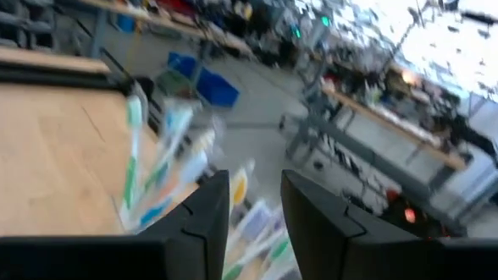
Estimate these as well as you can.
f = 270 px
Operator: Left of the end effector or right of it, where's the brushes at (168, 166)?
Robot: Left, as far as I can tell.
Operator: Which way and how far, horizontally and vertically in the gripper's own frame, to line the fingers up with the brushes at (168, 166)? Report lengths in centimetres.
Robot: The gripper should go 7.5 cm to the left and 7.9 cm down.
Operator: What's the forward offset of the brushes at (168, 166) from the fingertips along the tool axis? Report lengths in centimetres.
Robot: Close to 16.4 cm.
